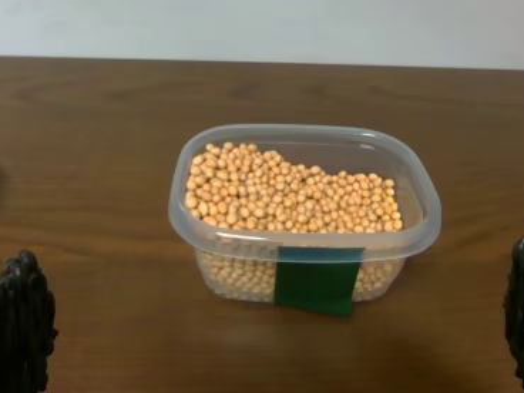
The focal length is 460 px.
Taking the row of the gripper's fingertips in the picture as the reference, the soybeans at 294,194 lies above it.
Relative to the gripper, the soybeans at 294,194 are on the right.
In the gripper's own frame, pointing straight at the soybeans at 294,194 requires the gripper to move down.
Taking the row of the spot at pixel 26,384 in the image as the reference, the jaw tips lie above it.
